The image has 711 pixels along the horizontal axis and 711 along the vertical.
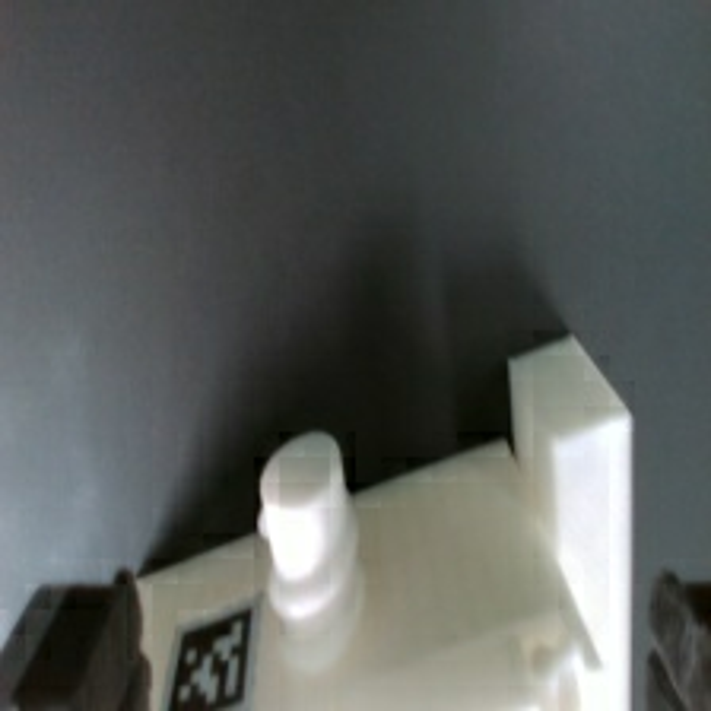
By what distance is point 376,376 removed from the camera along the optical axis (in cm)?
15.7

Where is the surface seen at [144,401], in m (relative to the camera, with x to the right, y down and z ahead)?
(-0.065, 0.009, 0.151)

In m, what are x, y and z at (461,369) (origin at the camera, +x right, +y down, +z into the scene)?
(0.032, 0.004, 0.160)

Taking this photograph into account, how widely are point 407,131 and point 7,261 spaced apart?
4.45 inches

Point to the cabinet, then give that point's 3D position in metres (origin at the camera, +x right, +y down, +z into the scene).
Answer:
[477, 557], at (0.031, 0.031, 0.135)

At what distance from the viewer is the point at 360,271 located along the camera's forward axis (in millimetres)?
150

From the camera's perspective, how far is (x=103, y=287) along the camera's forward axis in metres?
0.143

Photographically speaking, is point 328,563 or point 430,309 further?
point 430,309

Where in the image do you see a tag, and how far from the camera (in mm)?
(217, 661), 132 mm

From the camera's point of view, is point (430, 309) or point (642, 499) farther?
point (642, 499)

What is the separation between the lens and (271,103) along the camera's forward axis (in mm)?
137

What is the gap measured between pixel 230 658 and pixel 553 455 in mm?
91

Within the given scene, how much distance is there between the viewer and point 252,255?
5.72 inches

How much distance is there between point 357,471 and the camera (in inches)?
6.44

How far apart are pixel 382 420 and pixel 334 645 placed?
4.8 cm

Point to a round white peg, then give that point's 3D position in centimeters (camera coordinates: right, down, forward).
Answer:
(303, 518), at (-1.4, 2.3, 12.1)

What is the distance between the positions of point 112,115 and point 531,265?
122mm

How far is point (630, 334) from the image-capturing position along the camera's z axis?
16.3 centimetres

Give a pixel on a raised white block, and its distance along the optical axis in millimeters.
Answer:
(572, 445), 134 millimeters

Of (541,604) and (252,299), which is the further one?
(252,299)

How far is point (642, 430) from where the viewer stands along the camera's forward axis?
0.171 m
